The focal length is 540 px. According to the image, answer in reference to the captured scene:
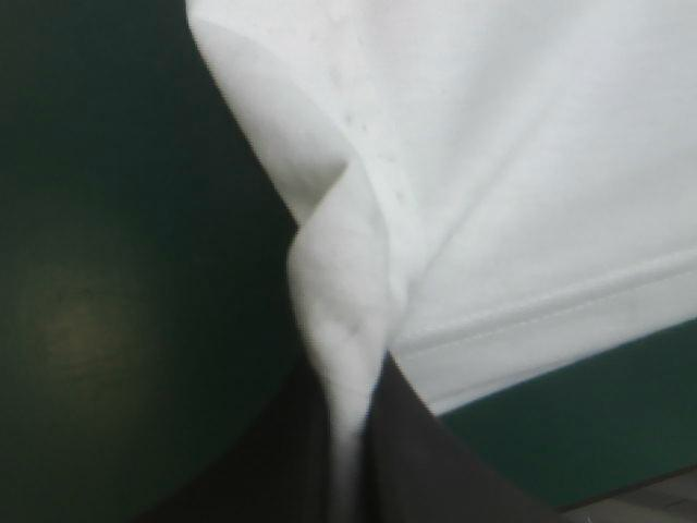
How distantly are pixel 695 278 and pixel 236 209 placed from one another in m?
0.163

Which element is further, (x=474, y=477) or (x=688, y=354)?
(x=688, y=354)

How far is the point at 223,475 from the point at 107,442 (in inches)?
5.34

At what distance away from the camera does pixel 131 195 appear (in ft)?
0.607

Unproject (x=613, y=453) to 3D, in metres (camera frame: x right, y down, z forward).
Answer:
(0.090, 0.074, 0.183)

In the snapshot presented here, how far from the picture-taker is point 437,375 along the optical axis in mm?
171

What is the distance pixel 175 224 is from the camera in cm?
18.6

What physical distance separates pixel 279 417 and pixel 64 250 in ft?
0.440

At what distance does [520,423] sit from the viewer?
18.1 cm

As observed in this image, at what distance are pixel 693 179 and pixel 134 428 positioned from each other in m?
0.213

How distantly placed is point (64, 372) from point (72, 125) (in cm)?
8.3

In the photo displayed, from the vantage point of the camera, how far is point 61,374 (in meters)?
0.181

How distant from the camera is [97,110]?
0.606 ft

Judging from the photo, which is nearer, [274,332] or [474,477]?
[474,477]

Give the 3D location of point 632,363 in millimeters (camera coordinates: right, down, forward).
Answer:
(98, 44, 184)

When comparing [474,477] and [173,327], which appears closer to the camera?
[474,477]

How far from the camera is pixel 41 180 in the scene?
18.4 cm

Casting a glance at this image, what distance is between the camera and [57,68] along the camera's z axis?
0.604 ft

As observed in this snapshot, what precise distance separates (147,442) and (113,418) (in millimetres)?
14

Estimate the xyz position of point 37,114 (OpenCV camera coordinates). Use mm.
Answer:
(-104, -40, 184)

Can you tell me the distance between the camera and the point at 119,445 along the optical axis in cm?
18.1
